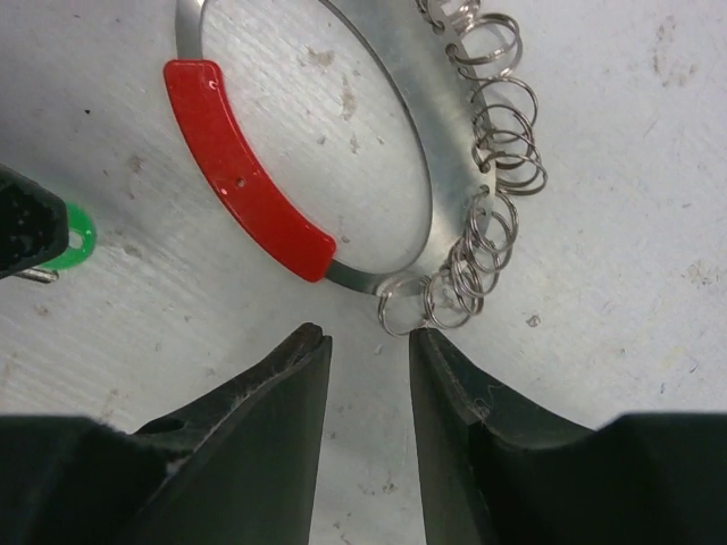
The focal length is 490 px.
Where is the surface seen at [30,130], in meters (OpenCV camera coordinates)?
(-0.101, -0.043, 0.151)

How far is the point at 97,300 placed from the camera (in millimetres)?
164

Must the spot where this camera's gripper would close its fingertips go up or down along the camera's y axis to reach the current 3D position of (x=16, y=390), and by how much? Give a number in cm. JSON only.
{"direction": "down", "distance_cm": 2.1}

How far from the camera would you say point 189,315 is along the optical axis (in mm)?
170

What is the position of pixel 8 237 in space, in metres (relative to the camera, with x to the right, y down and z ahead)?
(-0.062, -0.006, 0.087)

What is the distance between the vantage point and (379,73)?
0.538 feet

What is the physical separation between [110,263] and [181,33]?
76 millimetres

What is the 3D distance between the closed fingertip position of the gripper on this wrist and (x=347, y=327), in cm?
3.1

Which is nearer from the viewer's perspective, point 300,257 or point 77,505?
point 77,505

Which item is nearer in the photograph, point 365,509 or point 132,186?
point 132,186

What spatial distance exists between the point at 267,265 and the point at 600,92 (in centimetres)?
13.6

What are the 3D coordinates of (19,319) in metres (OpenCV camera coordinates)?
(-0.111, 0.015, 0.162)

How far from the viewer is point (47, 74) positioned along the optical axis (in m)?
0.149

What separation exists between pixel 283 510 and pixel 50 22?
0.152 m

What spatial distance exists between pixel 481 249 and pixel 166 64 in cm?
12.2

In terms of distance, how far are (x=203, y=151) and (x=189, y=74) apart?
24 millimetres

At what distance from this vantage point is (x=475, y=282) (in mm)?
184

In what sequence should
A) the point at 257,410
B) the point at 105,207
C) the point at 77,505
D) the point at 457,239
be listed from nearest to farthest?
the point at 77,505 → the point at 257,410 → the point at 105,207 → the point at 457,239

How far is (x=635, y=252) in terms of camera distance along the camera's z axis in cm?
19.3

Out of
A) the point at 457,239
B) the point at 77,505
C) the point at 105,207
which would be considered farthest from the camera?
the point at 457,239

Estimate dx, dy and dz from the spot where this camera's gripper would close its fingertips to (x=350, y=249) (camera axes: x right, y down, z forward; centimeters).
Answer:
(-0.6, -2.6, 2.5)

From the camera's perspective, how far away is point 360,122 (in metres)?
0.166

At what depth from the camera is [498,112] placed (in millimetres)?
173

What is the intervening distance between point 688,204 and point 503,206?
80 mm

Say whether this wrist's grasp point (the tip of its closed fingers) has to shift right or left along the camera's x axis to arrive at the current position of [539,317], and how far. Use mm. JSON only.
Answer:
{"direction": "right", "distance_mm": 68}

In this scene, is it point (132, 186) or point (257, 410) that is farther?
point (132, 186)

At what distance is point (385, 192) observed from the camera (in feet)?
0.565
